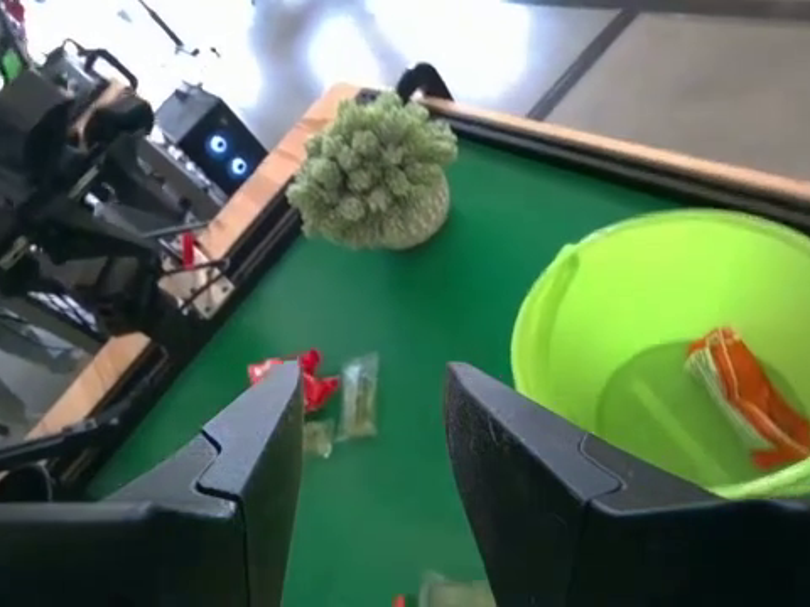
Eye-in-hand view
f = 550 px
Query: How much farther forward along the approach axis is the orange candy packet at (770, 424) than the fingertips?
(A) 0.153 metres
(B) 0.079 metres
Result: (A)
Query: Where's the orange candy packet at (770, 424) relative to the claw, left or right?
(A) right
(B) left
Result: (A)
